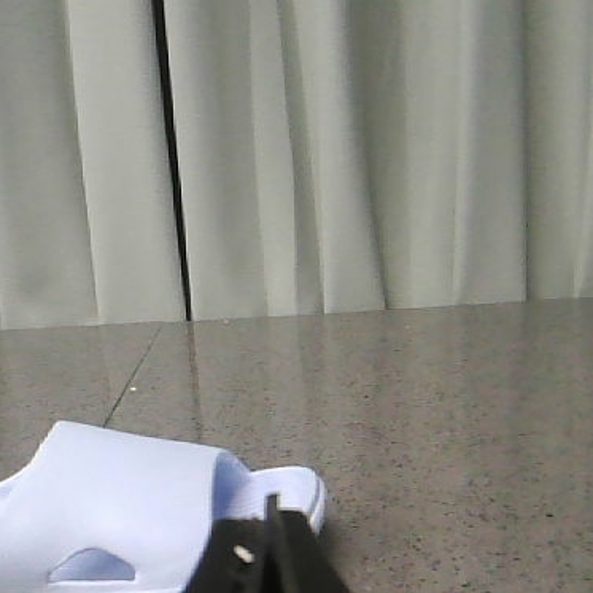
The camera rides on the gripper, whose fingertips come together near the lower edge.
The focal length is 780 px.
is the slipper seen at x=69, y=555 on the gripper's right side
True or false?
false

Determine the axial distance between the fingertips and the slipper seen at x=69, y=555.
14.4 cm

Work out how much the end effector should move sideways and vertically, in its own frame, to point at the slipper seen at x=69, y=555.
6.8 cm to the left; 9.6 cm down

